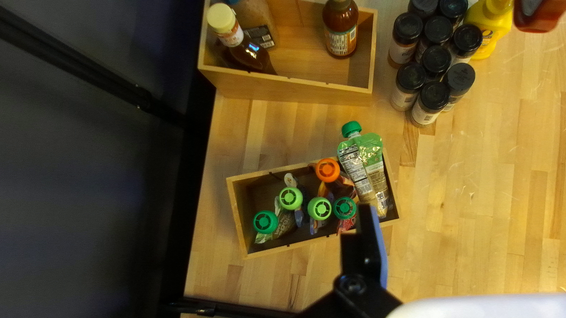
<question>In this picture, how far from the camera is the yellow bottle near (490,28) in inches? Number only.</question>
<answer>21.8</answer>
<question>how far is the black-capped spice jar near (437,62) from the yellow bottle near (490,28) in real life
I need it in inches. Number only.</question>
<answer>3.9</answer>
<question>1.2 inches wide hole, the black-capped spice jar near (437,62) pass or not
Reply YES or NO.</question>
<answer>NO.</answer>
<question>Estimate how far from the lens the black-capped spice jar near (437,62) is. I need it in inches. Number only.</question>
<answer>21.7</answer>
